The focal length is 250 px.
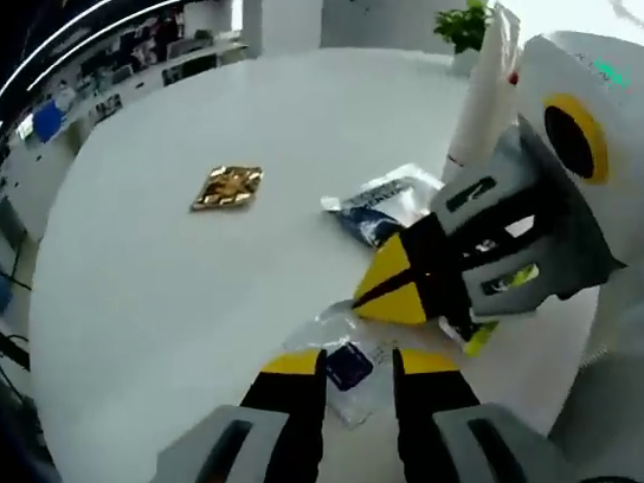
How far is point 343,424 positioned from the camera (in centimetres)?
10.5

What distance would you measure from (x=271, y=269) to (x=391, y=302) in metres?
0.086

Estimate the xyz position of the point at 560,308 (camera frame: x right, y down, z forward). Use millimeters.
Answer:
(192, 56, 129)

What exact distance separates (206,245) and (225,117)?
27.0 cm

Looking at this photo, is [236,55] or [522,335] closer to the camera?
[522,335]

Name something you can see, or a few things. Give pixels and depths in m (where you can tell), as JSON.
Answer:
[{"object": "round white table", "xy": [186, 295], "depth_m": 0.158}, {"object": "dark blue label", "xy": [346, 366], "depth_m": 0.126}, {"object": "flat gold packet", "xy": [227, 186], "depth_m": 0.229}, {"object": "white tube", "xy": [482, 82], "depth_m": 0.132}, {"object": "potted plant", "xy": [464, 25]}]

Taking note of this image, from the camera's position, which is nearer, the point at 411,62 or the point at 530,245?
the point at 530,245

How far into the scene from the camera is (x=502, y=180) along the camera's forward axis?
0.288 ft

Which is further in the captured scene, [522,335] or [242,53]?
[242,53]

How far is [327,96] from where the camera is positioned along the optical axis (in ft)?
1.290

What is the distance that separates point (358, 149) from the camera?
266 mm

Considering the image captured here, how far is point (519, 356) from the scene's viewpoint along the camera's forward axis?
0.375ft

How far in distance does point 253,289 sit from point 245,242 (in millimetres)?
43

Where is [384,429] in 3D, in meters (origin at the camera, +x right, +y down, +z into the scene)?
(0.029, 0.099, 0.102)

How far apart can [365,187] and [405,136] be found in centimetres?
13.1

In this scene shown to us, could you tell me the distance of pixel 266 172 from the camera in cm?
24.3

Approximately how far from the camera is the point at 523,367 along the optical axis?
109 mm

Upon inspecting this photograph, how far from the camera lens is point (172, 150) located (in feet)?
0.971
